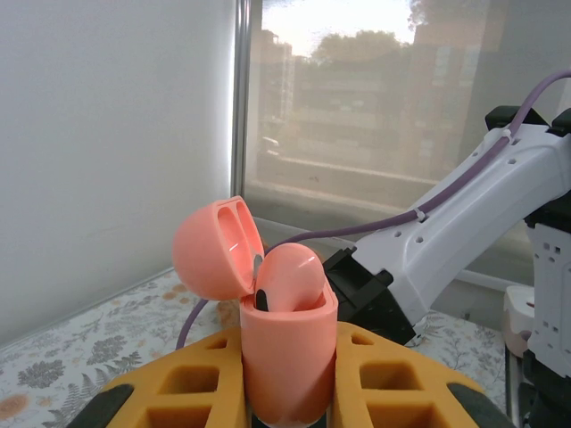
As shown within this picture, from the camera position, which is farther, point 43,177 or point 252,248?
point 43,177

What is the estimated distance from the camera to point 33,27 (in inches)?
21.98

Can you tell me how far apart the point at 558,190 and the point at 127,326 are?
2.173 feet

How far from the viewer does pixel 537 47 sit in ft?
2.191

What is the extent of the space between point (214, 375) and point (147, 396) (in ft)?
0.046

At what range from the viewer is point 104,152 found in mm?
708

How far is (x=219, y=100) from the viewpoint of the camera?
93.9 cm

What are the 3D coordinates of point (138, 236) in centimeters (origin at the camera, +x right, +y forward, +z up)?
(-33.7, 82.4, -5.3)

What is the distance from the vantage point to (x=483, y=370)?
23.20 inches

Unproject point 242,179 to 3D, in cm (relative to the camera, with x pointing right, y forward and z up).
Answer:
(-11.5, 103.1, 10.1)

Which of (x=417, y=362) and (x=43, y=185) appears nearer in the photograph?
(x=417, y=362)

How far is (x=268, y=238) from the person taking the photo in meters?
1.082

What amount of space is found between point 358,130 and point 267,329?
86.3 centimetres

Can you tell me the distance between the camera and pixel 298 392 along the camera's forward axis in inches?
2.80

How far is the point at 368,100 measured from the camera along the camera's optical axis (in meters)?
0.847

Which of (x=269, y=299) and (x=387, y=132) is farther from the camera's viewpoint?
(x=387, y=132)

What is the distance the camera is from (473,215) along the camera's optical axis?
25.8cm

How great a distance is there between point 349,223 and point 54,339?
2.292ft

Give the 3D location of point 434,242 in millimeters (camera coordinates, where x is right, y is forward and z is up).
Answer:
(111, 254, -21)

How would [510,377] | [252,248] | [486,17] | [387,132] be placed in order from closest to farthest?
[252,248]
[510,377]
[486,17]
[387,132]

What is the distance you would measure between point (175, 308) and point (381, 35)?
0.751 m

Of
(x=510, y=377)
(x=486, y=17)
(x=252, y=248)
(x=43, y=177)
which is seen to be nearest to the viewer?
(x=252, y=248)

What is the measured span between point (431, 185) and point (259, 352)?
838mm
